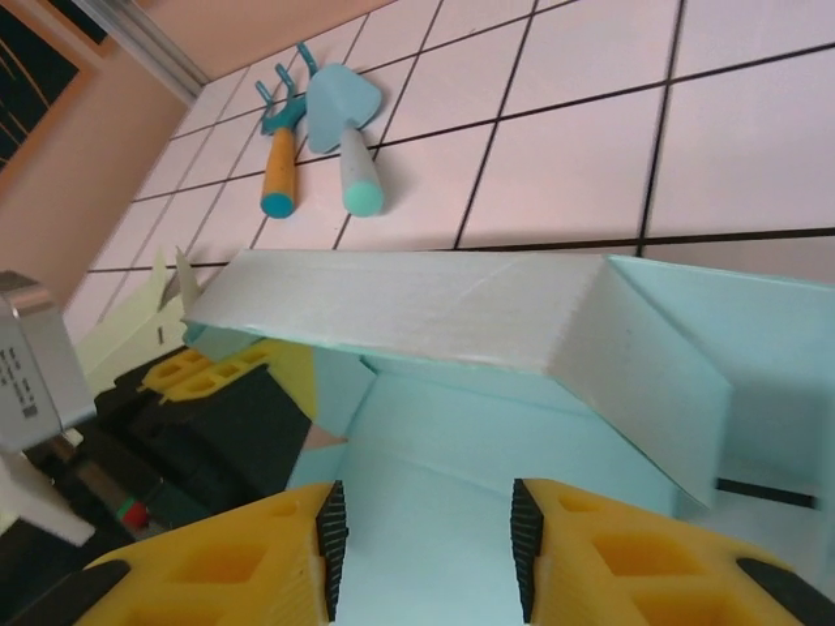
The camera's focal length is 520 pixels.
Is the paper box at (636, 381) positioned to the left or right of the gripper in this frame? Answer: Right.
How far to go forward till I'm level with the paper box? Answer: About 35 millimetres.
